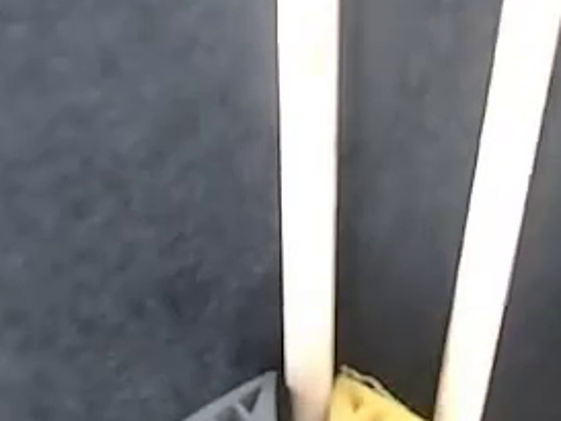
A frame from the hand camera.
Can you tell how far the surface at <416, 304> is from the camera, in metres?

The surface at <416, 304> lies at roughly 0.112 m from the camera.

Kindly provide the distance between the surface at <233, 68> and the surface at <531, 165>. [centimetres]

The estimated distance from the surface at <531, 165> to the surface at <233, 68> is 3.4 cm.

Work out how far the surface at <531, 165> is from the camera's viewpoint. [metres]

From where the picture was taken, the surface at <531, 165> is about 0.103 m away.

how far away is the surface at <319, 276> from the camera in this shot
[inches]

The surface at <319, 276> has a depth from the camera of 4.3 in.

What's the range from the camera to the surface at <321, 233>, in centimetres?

The distance from the camera to the surface at <321, 233> is 10.8 cm.

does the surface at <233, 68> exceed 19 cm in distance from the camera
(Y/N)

N

